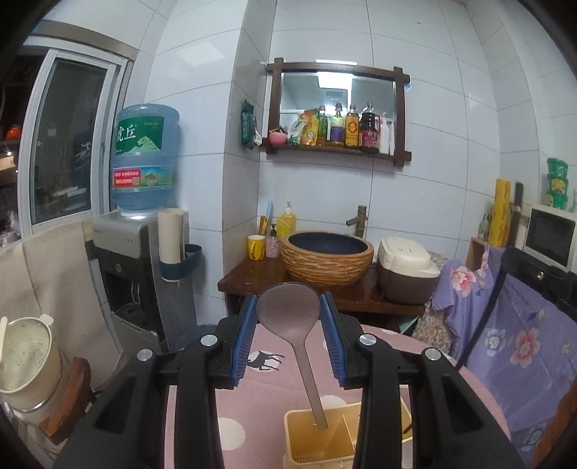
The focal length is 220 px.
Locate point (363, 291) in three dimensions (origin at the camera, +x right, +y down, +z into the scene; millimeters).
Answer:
(282, 186, 791)

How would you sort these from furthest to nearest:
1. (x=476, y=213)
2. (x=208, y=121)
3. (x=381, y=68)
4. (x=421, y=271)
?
(x=476, y=213) > (x=381, y=68) > (x=208, y=121) > (x=421, y=271)

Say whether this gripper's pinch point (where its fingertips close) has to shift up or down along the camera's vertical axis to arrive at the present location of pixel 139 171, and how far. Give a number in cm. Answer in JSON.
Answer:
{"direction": "up", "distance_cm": 27.0}

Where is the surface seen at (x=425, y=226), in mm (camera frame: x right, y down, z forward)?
(747, -88, 1044)

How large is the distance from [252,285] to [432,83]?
1.42 metres

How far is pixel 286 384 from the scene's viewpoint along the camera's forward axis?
1.260ft

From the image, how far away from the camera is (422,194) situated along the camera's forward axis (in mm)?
1007

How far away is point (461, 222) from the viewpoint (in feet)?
3.24

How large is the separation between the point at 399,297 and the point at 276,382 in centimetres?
51.4

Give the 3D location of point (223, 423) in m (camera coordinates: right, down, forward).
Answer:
(-0.113, 0.313, 0.274)

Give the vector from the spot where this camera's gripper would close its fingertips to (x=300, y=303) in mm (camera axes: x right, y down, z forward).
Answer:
(7, 0, -8)

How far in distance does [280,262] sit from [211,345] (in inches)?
37.83

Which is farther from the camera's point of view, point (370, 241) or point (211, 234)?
point (370, 241)

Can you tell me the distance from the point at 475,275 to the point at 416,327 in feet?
1.18

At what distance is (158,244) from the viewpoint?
64.7 centimetres

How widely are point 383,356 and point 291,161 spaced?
3.694 feet

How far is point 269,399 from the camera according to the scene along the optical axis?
0.34 metres

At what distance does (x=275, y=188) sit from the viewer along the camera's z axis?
1.14 meters

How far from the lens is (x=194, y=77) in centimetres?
67.4

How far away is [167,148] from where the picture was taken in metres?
0.65

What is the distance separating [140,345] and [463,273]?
4.429 feet

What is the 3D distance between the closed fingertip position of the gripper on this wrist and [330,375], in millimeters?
387

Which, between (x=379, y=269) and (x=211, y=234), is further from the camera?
(x=211, y=234)

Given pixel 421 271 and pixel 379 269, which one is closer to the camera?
pixel 421 271

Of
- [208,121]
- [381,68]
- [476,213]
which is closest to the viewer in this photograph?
[208,121]

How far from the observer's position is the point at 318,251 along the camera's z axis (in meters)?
1.03

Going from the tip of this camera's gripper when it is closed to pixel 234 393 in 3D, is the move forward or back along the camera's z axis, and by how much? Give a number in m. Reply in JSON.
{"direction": "forward", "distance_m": 0.216}
